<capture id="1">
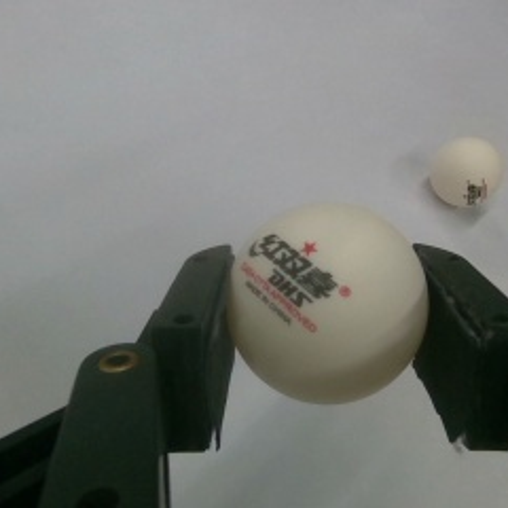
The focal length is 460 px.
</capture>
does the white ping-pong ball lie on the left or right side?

right

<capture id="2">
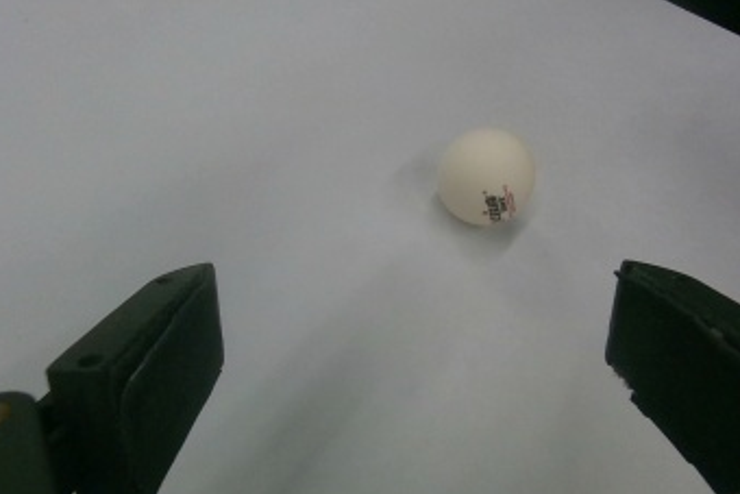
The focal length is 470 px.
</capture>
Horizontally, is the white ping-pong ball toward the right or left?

right

